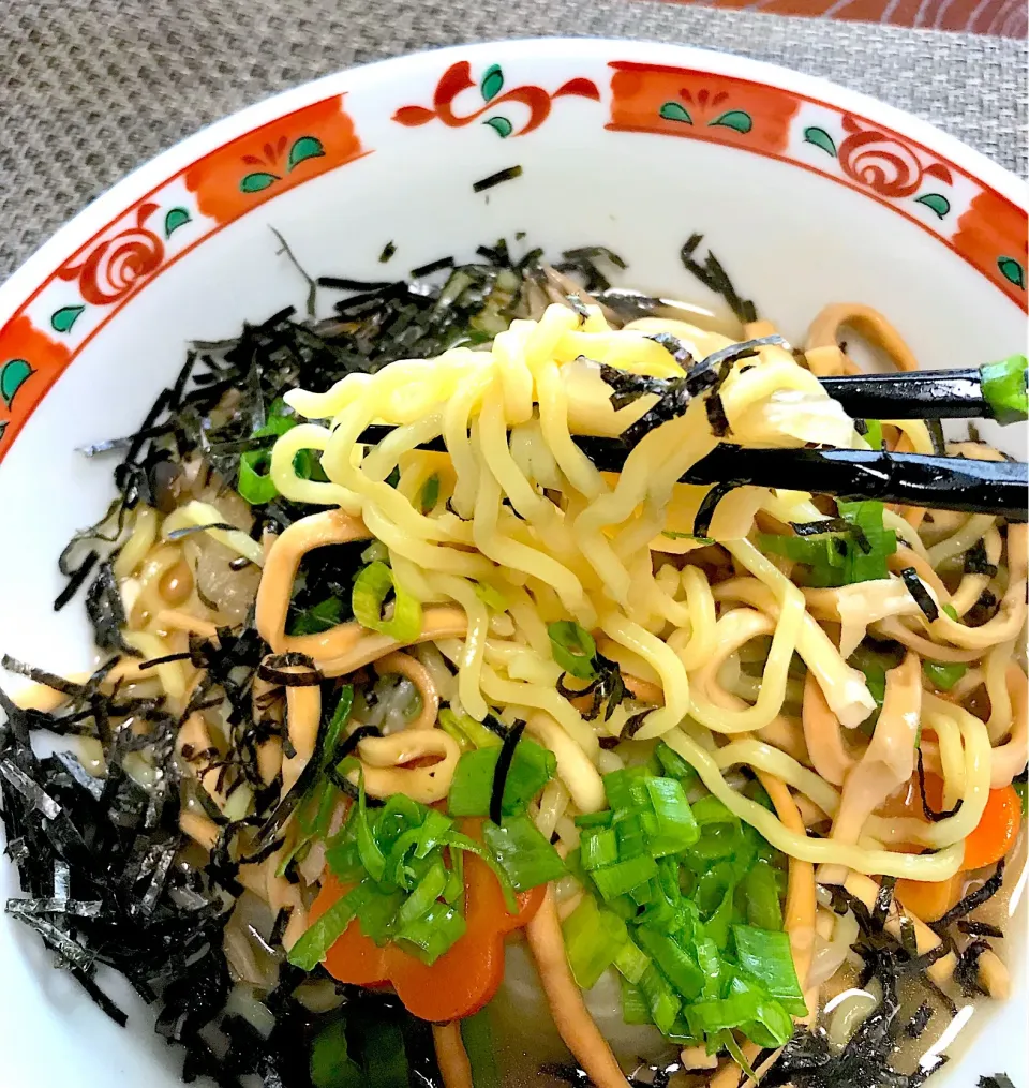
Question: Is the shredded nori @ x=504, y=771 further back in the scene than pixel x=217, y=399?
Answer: no

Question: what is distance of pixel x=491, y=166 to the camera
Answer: 23.0 cm

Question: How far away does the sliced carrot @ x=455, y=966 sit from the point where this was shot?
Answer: 19.8 cm

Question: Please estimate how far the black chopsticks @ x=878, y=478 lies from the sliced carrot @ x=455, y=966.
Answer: 9.3 cm

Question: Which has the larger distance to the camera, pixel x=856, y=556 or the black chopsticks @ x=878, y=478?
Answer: pixel x=856, y=556

